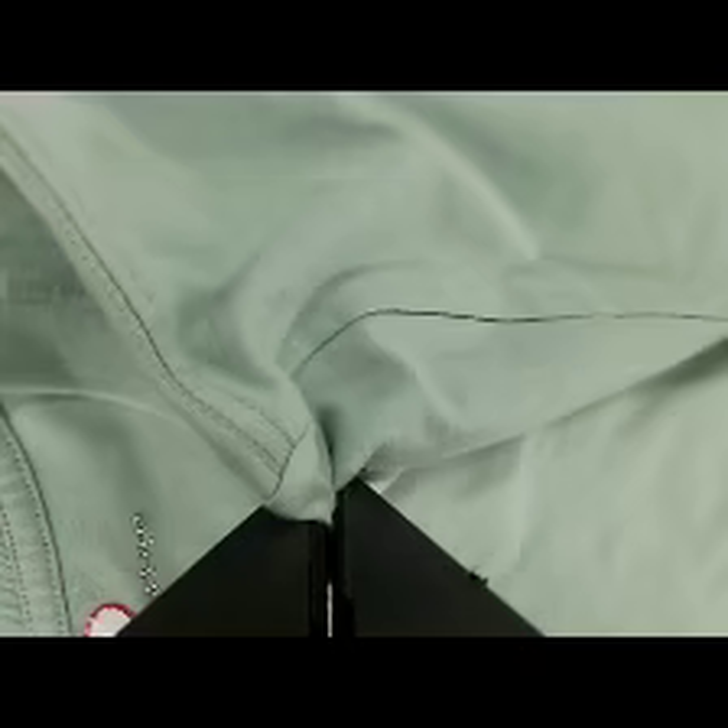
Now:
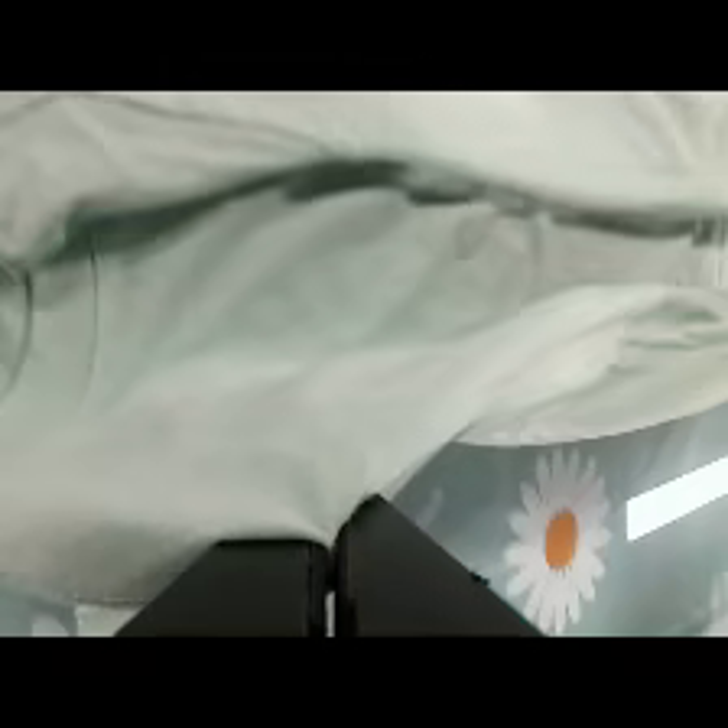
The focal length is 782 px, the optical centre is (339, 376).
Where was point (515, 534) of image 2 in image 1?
out of view
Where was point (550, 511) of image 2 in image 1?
out of view
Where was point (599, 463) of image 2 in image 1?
out of view
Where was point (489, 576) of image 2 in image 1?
out of view
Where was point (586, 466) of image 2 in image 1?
out of view
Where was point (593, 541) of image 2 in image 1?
out of view
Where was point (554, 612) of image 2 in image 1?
out of view
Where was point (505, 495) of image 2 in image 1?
out of view
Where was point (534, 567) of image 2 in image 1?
out of view
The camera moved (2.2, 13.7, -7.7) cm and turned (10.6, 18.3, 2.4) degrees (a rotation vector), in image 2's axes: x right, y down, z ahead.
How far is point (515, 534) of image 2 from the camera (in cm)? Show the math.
In image 1: out of view, so can't triangulate
Depth ≈ 47.1 cm
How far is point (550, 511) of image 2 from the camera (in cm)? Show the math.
In image 1: out of view, so can't triangulate
Depth ≈ 49.4 cm
